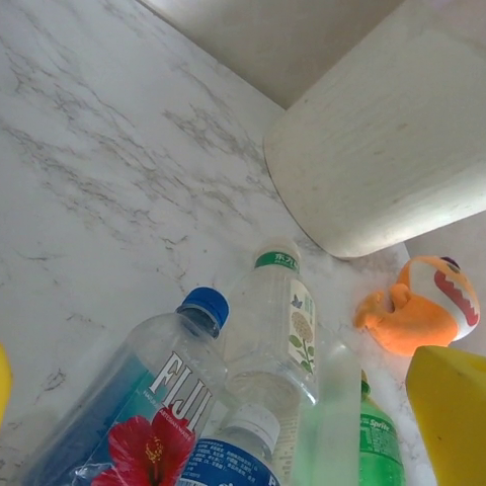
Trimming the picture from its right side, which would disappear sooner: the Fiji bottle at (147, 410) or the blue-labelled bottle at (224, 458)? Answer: the blue-labelled bottle
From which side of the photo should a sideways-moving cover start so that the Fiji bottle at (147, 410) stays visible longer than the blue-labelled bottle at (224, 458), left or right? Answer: right
